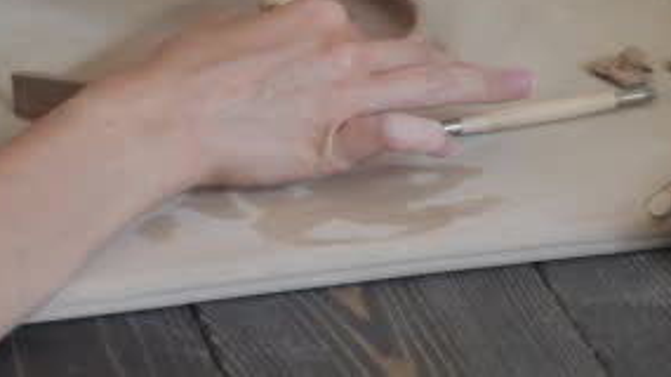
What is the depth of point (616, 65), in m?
1.465
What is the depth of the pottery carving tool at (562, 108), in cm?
141.8
